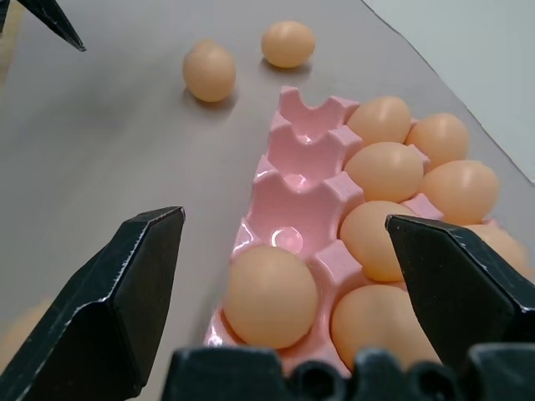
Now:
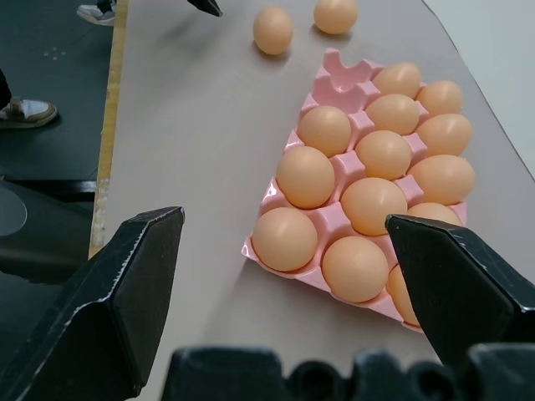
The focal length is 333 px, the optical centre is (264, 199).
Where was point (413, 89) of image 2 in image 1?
[403, 128]
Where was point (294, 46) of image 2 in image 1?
[240, 86]
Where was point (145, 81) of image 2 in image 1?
[29, 159]
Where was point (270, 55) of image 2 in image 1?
[210, 102]
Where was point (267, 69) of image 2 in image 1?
[207, 121]
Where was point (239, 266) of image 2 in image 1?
out of view
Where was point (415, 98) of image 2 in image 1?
[405, 139]
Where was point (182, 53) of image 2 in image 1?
[89, 112]
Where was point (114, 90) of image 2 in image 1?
out of view
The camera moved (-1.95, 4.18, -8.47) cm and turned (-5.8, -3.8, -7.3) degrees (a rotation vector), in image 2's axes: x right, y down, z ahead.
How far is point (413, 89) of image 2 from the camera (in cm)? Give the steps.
Match in image 1: (403, 128)
Lens distortion: small
With the camera's turn undone = (403, 128) rotated by (5.8, 3.8, 7.3) degrees = (444, 110)
Parallax in x = 444 - 413 = 31 px
Pixels from centre = 444 - 264 = 180 px
Depth = (focal length * move right - pixels from centre * move ahead) / parallax = (333 * (-1.95) - 180 * (-8.47)) / 31 = (-649.35 - (-1524.6)) / 31 = 875.25 / 31 = 28.2 cm
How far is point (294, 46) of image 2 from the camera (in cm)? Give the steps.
Match in image 1: (240, 86)
Lens distortion: small
With the camera's turn undone = (240, 86) rotated by (5.8, 3.8, 7.3) degrees = (279, 46)
Parallax in x = 279 - 294 = -15 px
Pixels from centre = 279 - 264 = 15 px
Depth = (focal length * move right - pixels from centre * move ahead) / parallax = (333 * (-1.95) - 15 * (-8.47)) / (-15) = (-649.35 - (-127.05)) / (-15) = -522.3 / (-15) = 34.8 cm
